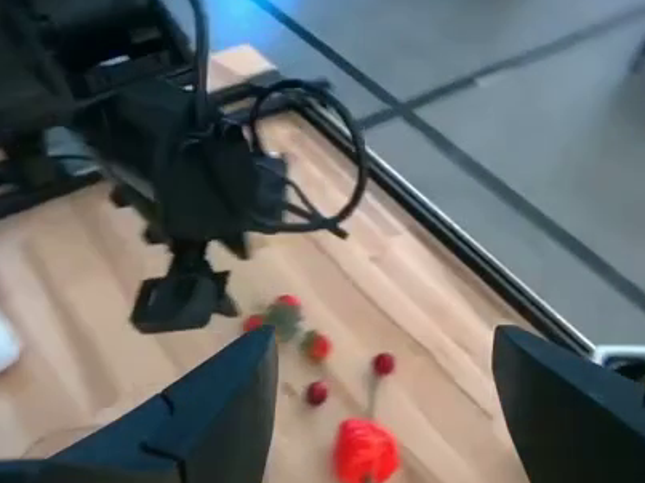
**Question:** Would the fingertips overshoot the small strawberry @ (x=314, y=343) if the gripper advanced 20 centimeters?
(A) Yes (B) No
**Answer:** B

**Question:** So in this frame, is the small strawberry @ (x=314, y=343) off to the right or the left of the gripper?
(A) left (B) right
**Answer:** A

**Question:** moving the gripper 65 centimeters forward: do the fingertips end up short of the red fruit @ (x=386, y=359)?
(A) No (B) Yes
**Answer:** A

